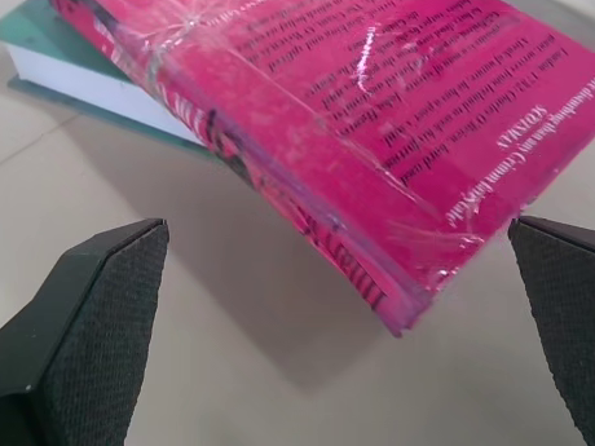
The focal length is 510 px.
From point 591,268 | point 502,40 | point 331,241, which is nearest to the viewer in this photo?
point 591,268

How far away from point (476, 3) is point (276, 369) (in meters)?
0.18

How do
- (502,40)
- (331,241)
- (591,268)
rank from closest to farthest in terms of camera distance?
(591,268) → (331,241) → (502,40)

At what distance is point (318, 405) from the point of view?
0.17 meters

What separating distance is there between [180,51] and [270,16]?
4.2 centimetres

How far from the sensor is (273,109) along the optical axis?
179 mm

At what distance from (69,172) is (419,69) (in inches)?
6.15

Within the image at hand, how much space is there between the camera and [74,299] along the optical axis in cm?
6.7

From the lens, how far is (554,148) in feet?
0.59

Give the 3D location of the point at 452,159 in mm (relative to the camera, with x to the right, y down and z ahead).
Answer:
(53, -22, 174)

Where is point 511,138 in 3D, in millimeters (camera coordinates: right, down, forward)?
(77, -30, 181)

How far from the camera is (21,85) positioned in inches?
9.79

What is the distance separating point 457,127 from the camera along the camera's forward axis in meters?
0.18

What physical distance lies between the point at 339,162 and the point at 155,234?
88 millimetres

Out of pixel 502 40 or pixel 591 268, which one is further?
pixel 502 40

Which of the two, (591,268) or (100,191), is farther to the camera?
(100,191)

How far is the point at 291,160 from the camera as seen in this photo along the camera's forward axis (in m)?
0.17

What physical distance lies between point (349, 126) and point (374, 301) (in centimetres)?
6.1

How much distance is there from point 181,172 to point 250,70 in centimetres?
6.2

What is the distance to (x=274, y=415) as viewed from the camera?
0.561 feet

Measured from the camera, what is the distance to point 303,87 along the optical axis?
0.19 metres

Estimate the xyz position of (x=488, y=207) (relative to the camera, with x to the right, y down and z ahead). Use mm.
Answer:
(61, -5, 164)

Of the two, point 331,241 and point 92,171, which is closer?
point 331,241
